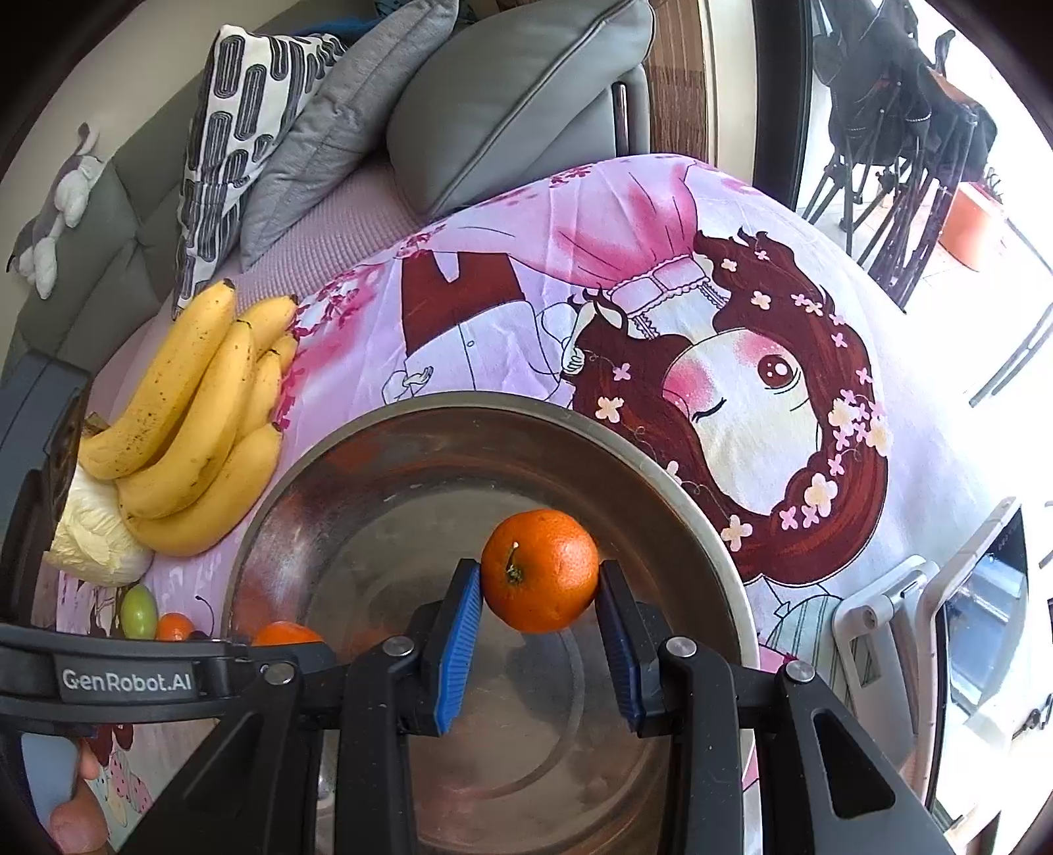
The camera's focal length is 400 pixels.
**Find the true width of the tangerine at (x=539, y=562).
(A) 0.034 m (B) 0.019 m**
(A) 0.034 m

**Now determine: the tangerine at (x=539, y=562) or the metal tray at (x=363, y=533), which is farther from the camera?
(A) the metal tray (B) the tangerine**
(A) the metal tray

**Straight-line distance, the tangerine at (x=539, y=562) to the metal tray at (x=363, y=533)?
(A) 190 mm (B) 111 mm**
(B) 111 mm

